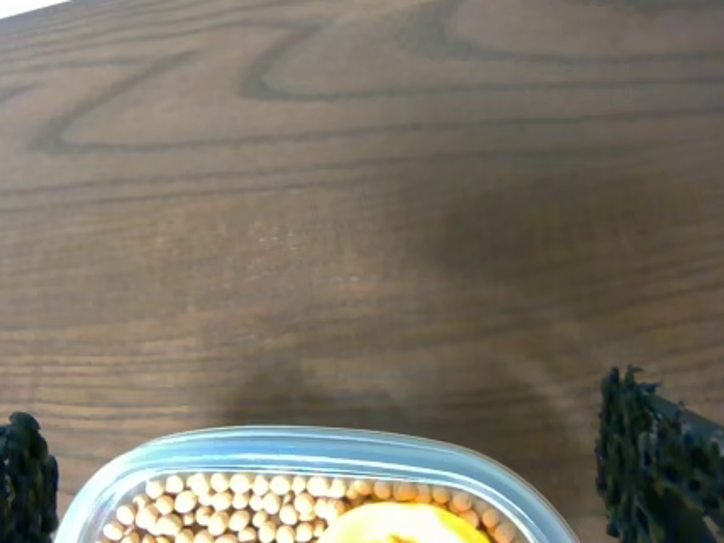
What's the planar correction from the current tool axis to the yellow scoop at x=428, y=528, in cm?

Right: 3.6 centimeters; down: 6.8 centimeters

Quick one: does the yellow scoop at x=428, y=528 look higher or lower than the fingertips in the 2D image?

Lower

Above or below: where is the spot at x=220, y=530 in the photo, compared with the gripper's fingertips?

Below

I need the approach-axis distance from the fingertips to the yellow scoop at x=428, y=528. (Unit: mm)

41 millimeters

